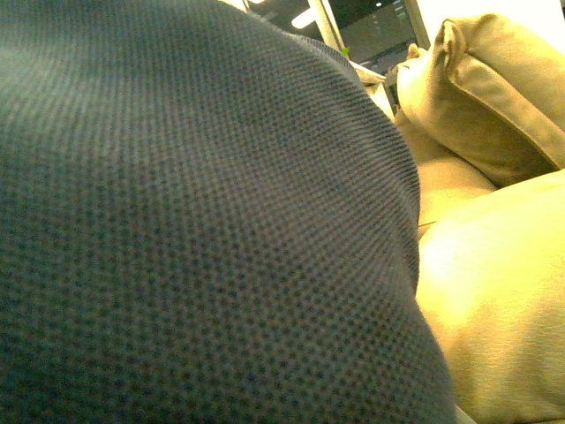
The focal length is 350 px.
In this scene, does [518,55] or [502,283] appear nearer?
[502,283]

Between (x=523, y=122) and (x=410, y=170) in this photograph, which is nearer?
(x=410, y=170)

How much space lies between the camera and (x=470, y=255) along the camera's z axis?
26.6 centimetres

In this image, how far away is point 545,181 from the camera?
29.7cm

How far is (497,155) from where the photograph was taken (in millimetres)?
519

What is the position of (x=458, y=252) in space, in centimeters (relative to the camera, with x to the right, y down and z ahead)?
(14.0, 2.9, 27.9)

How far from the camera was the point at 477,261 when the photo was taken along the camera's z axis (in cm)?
25.6

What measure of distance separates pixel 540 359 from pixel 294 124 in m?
0.22

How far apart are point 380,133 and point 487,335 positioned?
7.57 inches

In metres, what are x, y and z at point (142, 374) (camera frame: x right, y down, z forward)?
(-0.019, 0.021, 0.046)

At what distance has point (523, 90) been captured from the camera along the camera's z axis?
45.0 cm

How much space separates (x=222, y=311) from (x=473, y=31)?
0.54m

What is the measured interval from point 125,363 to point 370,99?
7.1 cm

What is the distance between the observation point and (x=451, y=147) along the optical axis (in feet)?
1.94

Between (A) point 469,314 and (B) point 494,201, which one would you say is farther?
(B) point 494,201

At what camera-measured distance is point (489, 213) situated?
0.30 m

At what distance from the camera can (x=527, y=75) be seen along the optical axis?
1.478 feet

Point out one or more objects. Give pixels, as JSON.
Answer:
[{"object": "dark navy clothes", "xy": [195, 230]}]
